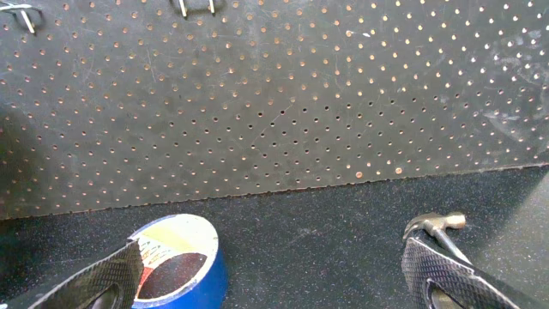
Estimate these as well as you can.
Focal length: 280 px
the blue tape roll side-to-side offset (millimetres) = 54 left
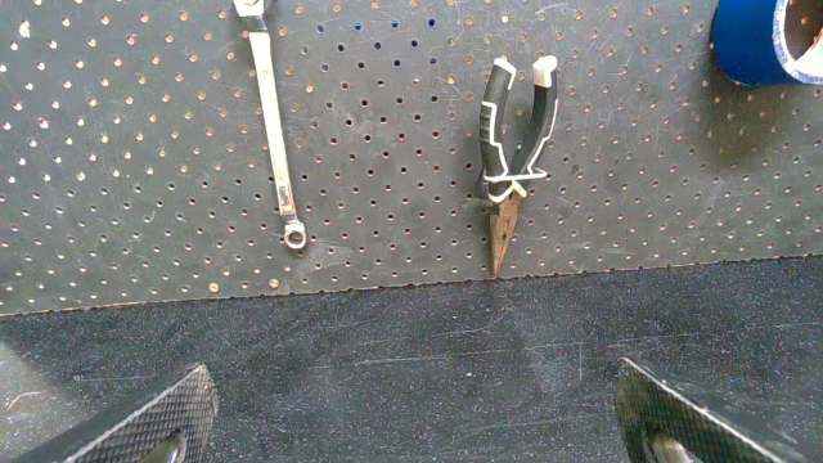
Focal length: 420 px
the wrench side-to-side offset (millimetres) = 117 left
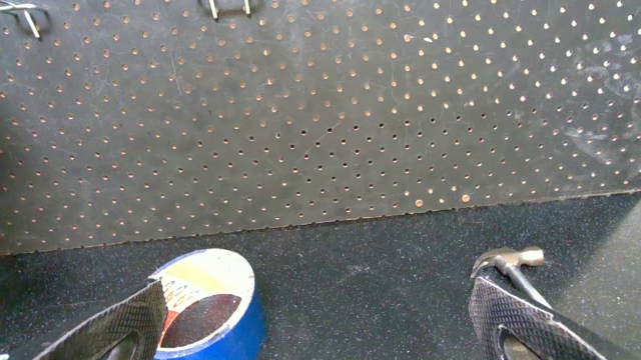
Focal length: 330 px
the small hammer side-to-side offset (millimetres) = 154 right
